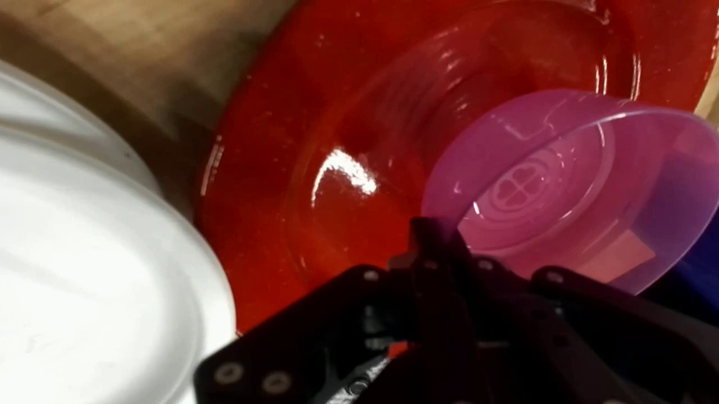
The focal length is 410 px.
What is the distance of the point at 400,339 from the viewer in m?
0.125

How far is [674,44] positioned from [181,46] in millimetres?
208

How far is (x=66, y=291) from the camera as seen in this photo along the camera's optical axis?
0.153 metres

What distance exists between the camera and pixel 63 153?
0.112 m

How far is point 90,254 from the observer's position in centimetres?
14.7

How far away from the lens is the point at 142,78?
130 millimetres

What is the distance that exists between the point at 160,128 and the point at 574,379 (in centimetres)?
14.0

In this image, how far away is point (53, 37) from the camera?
114 mm

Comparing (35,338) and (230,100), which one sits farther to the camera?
(35,338)

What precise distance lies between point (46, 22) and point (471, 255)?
0.141m

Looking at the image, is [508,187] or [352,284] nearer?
[352,284]

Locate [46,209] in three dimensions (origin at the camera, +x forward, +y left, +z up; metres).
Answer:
(0.130, 0.099, -0.002)

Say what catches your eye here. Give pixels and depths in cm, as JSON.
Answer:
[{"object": "translucent pink bowl", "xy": [505, 140], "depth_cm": 14.3}, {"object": "red plate", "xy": [264, 140], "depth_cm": 14.0}]

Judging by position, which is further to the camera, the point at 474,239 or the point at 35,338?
the point at 474,239

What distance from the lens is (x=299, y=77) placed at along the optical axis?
132 millimetres

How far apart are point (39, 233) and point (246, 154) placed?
7.2 centimetres

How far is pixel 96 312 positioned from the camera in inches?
6.39

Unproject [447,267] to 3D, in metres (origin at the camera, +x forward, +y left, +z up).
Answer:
(0.126, -0.027, -0.020)
